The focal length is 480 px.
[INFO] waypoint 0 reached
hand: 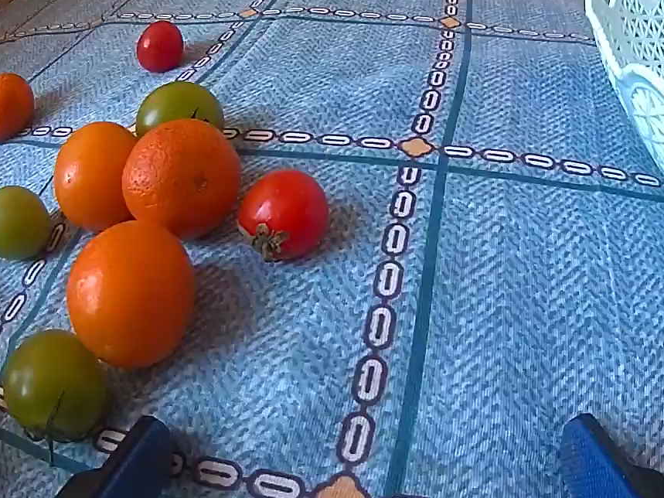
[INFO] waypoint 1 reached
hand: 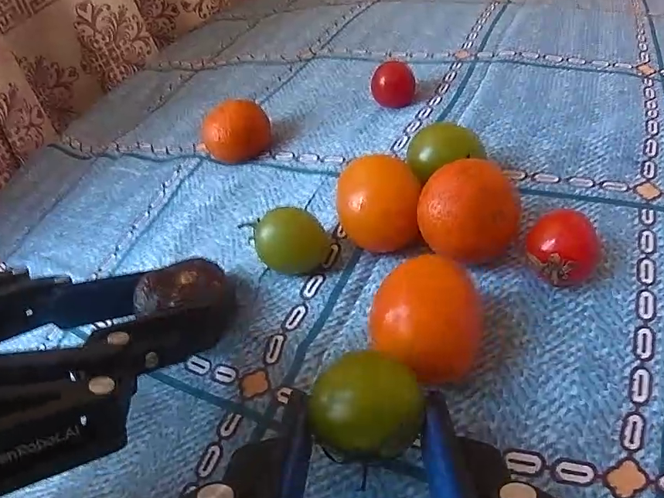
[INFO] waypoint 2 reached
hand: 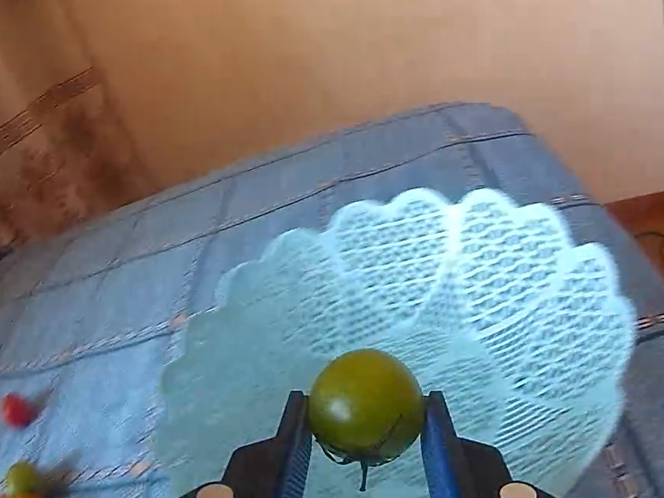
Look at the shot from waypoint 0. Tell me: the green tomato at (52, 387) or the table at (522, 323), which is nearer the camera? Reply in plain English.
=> Between the table at (522, 323) and the green tomato at (52, 387), the nearer to the camera turns out to be the green tomato.
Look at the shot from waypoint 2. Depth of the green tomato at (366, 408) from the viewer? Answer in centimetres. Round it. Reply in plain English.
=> Measured from the camera, the green tomato at (366, 408) is 11 cm away.
